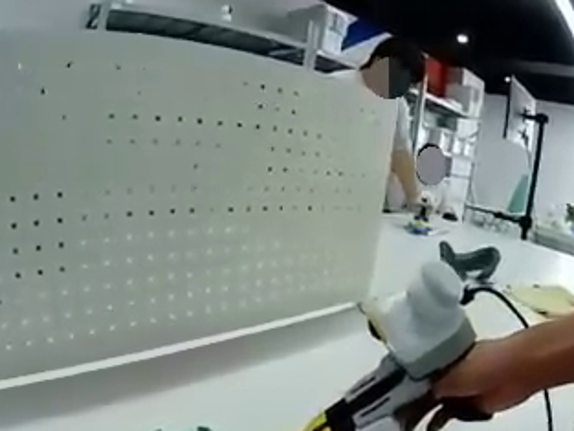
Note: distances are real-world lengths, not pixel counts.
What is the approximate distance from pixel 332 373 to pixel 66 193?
36.8 cm

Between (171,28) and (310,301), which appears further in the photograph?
(171,28)

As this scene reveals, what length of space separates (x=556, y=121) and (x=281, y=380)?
6.148m

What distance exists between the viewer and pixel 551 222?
3.001m

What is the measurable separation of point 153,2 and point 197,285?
111.61 inches

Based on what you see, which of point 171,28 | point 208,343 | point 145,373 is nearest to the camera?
point 145,373

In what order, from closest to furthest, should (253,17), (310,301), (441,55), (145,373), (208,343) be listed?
(145,373) < (208,343) < (310,301) < (253,17) < (441,55)

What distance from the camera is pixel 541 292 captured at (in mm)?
842

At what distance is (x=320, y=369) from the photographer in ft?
1.483

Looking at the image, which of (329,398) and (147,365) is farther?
(147,365)

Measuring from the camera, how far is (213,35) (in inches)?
101.64

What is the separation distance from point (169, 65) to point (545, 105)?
20.580 ft

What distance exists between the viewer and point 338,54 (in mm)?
3017

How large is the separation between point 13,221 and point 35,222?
25mm

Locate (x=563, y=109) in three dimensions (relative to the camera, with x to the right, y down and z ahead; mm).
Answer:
(4090, -1831, 4656)

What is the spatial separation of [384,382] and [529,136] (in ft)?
7.656

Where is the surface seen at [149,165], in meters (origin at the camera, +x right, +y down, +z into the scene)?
(-0.148, -0.057, 0.400)

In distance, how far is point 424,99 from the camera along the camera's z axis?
3.766m

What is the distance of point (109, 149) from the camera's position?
0.368 m

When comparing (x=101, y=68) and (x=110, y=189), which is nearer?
(x=101, y=68)

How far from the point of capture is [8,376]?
0.322 m

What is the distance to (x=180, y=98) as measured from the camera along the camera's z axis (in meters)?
0.404

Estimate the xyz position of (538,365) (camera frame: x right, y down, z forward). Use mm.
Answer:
(192, 108, 235)
